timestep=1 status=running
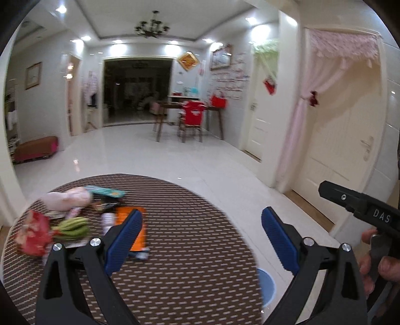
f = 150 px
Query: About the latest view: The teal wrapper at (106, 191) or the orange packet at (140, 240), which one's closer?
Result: The orange packet, I think.
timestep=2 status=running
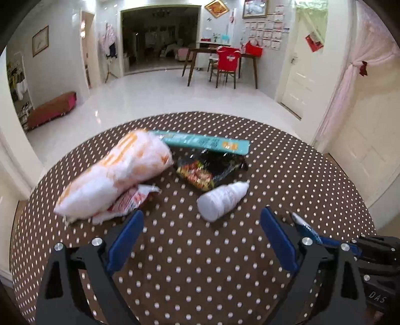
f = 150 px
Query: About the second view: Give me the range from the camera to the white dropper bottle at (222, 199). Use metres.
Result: The camera is 0.13 metres from the white dropper bottle at (222, 199).
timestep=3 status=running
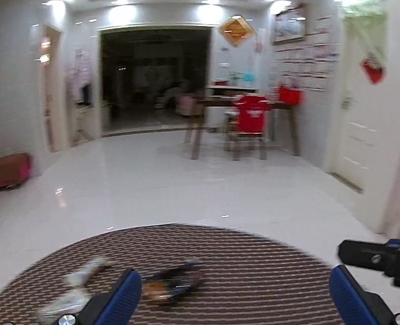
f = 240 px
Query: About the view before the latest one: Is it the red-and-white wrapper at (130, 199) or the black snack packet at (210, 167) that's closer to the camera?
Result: The red-and-white wrapper, I think.
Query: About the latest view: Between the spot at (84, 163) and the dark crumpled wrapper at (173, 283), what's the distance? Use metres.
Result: Just about 3.31 metres.
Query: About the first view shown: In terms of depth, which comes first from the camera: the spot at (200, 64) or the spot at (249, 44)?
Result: The spot at (249, 44) is in front.
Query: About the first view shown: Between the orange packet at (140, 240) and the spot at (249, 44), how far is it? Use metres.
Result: 3.41 metres or so.
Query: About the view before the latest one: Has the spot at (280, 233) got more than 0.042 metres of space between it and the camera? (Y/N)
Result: Y
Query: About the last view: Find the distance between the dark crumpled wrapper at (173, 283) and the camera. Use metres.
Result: Around 0.29 metres.
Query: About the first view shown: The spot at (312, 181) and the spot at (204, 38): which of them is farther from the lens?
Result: the spot at (204, 38)
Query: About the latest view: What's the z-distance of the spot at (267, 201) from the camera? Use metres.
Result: About 2.09 metres from the camera.
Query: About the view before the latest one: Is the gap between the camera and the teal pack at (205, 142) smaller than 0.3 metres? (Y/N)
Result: Y
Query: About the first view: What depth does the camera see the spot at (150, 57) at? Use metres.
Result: Approximately 3.59 metres.
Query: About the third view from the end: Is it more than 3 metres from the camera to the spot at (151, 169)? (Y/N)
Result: N
